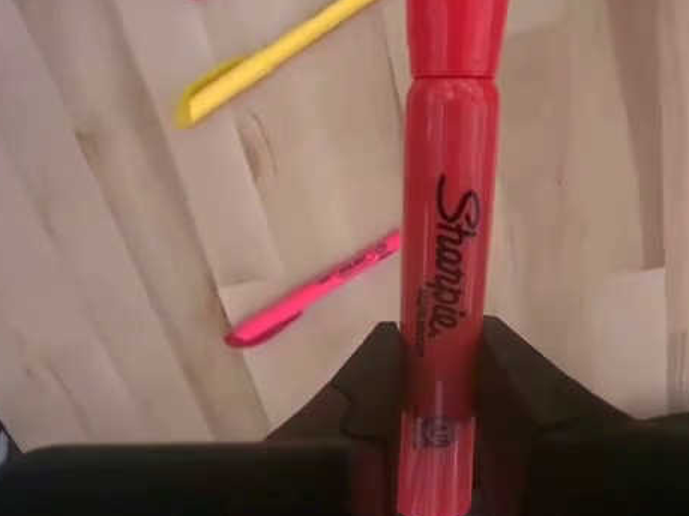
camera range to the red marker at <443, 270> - 8 centimetres
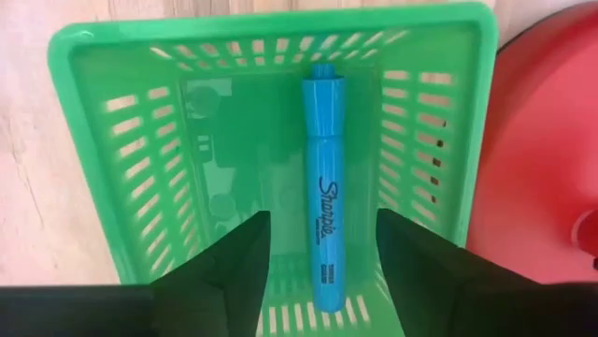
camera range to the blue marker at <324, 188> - 13 centimetres
